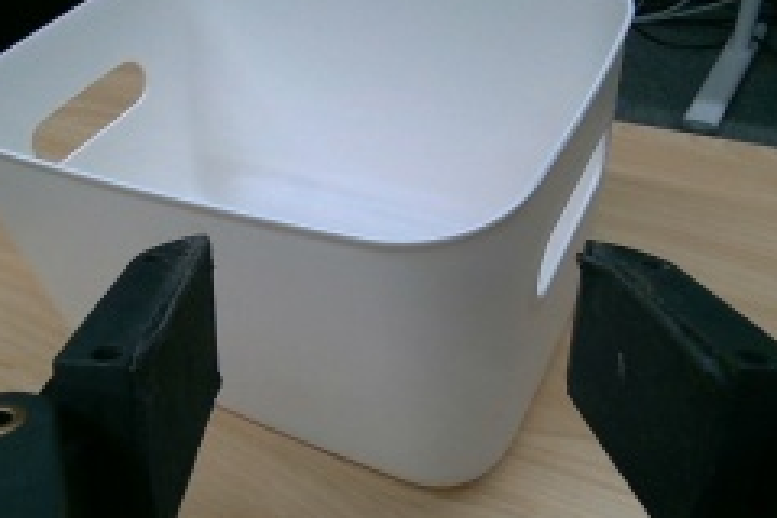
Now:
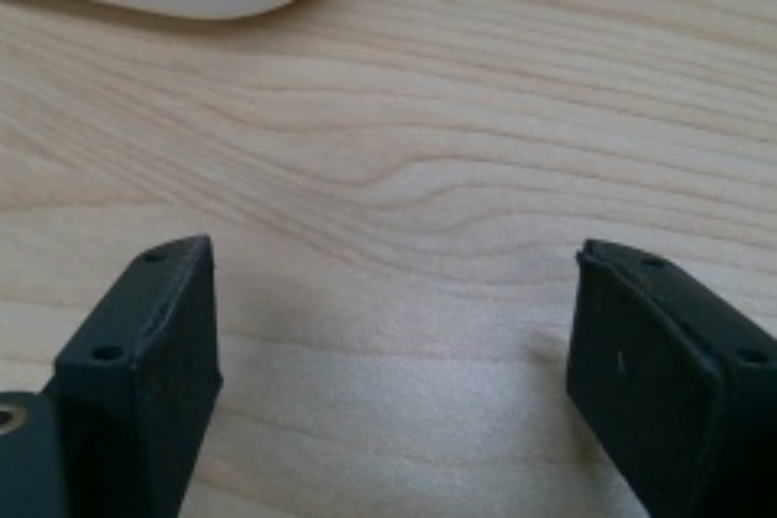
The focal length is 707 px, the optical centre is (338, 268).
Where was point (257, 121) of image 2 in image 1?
out of view
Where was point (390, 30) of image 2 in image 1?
[519, 494]
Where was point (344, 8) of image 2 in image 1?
[496, 477]
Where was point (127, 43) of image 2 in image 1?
[386, 485]
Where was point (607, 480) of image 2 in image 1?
out of view
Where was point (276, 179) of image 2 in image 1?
out of view
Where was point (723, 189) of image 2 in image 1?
out of view
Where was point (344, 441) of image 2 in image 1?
out of view
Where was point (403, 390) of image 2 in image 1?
out of view
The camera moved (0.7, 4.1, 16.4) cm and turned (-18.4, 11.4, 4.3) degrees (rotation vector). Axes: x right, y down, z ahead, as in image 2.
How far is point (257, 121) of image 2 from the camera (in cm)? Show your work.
Same point in image 1: out of view, so can't triangulate
Depth ≈ 13.6 cm
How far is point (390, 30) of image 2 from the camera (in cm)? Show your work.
Same point in image 1: (519, 494)
Lens distortion: small
With the camera's turn undone = (519, 494) rotated by (18.4, -11.4, -4.3) degrees = (376, 248)
Shift in y = 248 − 30 = 218 px
Pixels from centre = 248 − 268 = -20 px
Depth = (focal length × move down − pixels from centre × move ahead) / shift = (707 × 4.1 − (-20) × 16.4) / 218 = (2898.7 − (-328)) / 218 = 3226.7 / 218 = 14.8 cm
